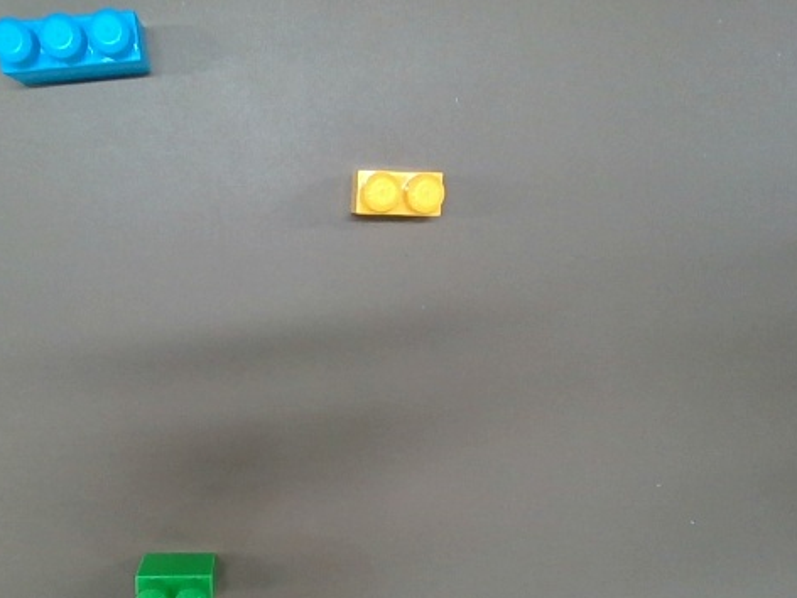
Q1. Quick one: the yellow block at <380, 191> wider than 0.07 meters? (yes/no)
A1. No.

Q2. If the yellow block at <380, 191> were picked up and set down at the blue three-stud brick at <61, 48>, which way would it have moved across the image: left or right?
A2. Left.

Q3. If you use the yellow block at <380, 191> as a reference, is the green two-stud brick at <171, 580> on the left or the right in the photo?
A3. Left.

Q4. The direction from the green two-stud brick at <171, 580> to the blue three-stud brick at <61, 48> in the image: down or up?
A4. Up.

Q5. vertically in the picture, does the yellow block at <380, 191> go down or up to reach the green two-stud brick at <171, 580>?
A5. Down.

